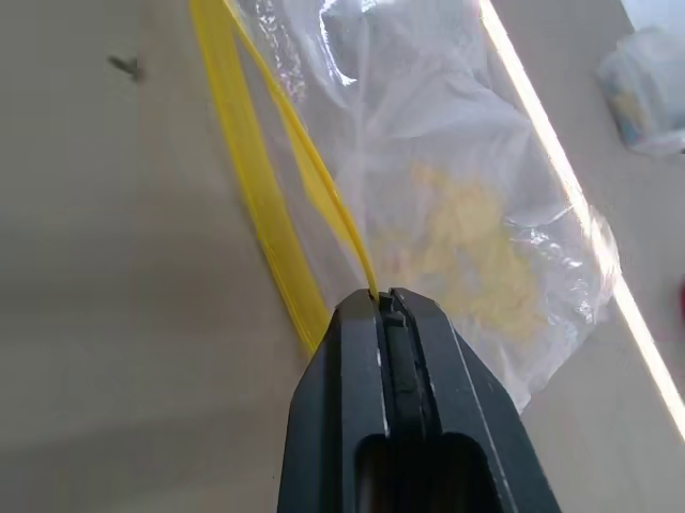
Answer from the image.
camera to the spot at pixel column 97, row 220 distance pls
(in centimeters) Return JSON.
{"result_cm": 9.7}
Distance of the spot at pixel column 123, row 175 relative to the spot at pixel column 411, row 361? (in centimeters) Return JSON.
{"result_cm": 8.3}
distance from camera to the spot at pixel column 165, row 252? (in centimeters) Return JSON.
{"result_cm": 10.4}
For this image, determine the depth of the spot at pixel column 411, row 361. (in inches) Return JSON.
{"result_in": 2.7}
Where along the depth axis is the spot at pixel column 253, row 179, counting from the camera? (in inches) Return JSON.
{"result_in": 4.8}
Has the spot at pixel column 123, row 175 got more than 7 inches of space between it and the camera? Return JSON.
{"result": false}
